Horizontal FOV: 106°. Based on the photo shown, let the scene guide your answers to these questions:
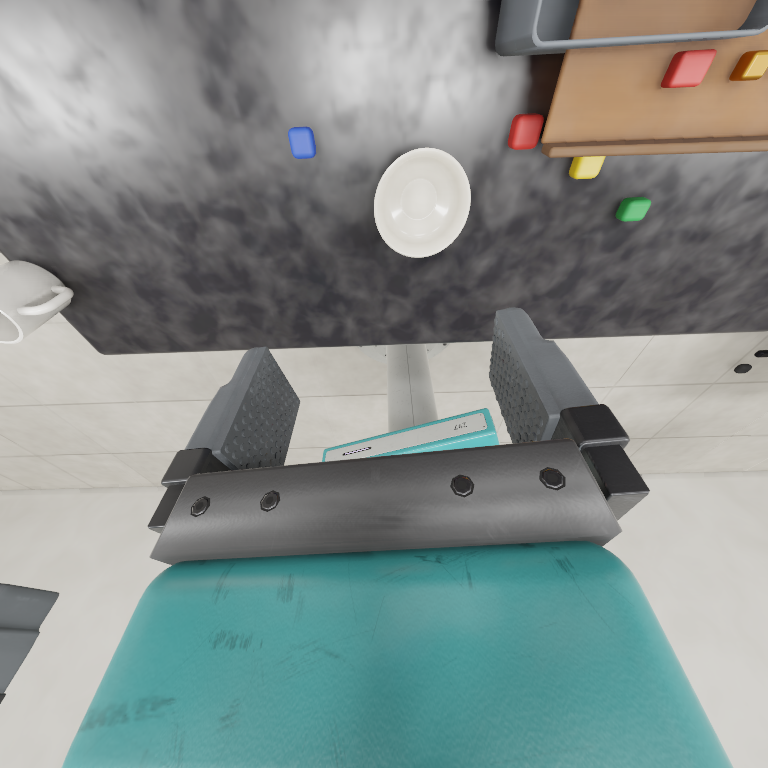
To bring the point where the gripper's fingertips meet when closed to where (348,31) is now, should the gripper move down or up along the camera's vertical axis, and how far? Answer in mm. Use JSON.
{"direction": "up", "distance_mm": 315}

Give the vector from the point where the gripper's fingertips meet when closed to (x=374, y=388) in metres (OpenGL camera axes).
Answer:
(-0.058, -0.037, -1.627)

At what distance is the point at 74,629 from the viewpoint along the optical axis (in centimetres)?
199.9

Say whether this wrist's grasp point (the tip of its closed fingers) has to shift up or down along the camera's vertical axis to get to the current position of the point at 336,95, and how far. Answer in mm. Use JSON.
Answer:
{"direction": "up", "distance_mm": 286}

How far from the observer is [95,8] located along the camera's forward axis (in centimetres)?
25.4

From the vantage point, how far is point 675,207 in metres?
0.371

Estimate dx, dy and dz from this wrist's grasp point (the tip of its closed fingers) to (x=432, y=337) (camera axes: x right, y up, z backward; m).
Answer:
(0.087, 0.074, -0.387)

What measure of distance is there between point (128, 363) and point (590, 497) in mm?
2123

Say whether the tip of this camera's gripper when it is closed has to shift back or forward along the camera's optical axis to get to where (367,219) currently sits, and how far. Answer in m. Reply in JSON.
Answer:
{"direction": "forward", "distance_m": 0.247}

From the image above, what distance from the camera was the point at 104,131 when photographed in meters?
0.313

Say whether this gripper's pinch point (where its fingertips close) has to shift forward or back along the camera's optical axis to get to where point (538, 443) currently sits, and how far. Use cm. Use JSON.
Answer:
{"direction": "back", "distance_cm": 6.7}

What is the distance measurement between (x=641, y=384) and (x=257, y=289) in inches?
86.73

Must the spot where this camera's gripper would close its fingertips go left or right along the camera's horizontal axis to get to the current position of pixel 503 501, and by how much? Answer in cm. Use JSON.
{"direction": "right", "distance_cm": 2.4}

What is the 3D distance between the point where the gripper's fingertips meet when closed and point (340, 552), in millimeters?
85

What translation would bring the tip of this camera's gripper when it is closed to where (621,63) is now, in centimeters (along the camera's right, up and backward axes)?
(19.5, 25.3, -10.5)

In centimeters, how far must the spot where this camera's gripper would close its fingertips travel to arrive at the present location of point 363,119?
32.7

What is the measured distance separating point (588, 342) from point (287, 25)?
5.630ft

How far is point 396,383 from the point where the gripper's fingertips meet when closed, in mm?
872

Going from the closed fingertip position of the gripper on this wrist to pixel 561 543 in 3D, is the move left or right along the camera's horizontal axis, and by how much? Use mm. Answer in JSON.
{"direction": "right", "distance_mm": 32}

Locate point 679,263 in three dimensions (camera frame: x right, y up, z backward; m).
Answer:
(0.436, 0.178, -0.424)
